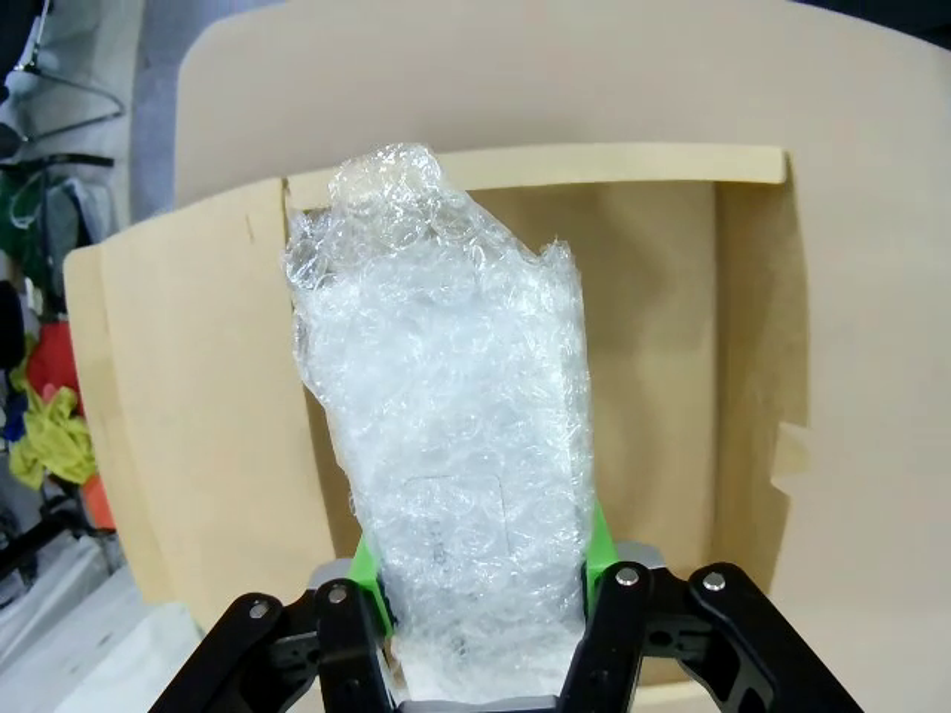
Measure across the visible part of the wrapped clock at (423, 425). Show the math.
Physical span ≈ 5.3 cm
Opposite edges: (332, 438), (590, 404)
Apparent span = √((590 - 332)² + (438 - 404)²) = 260 px
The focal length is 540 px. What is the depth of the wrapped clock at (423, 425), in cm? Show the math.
Distance from the camera = focal length · physical span / apparent span = 540 · 5.3 / 260 = 11.0 cm
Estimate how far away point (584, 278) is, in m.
0.258
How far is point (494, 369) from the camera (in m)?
0.101
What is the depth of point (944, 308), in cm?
23.9
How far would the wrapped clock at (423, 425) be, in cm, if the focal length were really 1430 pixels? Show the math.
Distance from the camera = focal length · physical span / apparent span = 1430 · 5.3 / 260 = 29.1 cm
